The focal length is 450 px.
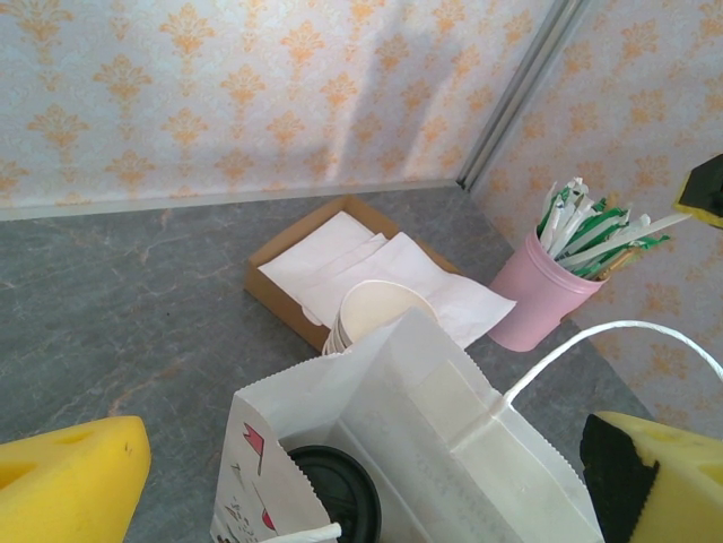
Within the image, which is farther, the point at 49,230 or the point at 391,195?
the point at 391,195

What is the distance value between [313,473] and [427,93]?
24.76 inches

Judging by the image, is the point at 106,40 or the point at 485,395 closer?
the point at 485,395

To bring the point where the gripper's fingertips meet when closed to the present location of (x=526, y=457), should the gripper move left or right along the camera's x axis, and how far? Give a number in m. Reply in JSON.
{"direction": "right", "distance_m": 0.087}

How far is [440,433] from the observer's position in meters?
0.265

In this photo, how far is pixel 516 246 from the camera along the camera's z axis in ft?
2.856

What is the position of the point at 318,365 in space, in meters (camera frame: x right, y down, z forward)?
(-0.019, 0.046, 0.217)

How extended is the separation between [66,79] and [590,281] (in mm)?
638

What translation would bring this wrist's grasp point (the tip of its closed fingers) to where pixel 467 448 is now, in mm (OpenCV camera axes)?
(62, 65, 158)

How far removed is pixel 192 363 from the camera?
1.562ft

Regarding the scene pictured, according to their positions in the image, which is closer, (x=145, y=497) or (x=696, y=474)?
(x=696, y=474)

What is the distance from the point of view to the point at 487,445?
0.241 metres

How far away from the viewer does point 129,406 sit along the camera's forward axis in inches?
16.85

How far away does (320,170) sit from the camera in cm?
74.8

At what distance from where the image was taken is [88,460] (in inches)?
3.02

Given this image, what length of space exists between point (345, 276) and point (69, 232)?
1.134 ft

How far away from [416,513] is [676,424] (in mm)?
564

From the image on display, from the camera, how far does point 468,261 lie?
734mm

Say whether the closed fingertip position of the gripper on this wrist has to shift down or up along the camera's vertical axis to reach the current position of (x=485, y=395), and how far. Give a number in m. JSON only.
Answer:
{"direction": "down", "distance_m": 0.030}

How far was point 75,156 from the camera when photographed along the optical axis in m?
0.548

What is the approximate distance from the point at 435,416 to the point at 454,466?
0.105ft

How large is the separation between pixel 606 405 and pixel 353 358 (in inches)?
20.81

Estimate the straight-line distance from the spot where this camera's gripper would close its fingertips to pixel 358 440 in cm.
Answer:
27.5

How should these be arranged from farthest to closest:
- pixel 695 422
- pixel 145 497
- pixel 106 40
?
pixel 695 422 → pixel 106 40 → pixel 145 497

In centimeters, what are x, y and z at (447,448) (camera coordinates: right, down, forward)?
(5.5, 10.4, 26.3)

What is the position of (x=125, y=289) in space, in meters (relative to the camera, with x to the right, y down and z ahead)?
(-0.266, 0.019, 0.512)

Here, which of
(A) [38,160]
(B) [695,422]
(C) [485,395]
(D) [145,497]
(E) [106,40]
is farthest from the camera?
(B) [695,422]
